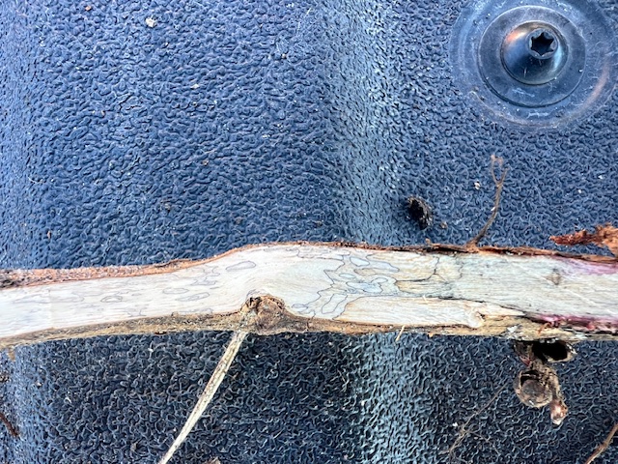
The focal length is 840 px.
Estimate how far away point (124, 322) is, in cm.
17.8
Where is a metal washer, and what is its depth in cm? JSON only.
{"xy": [515, 85], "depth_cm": 24.2}
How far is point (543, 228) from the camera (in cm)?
23.8
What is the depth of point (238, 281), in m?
0.18
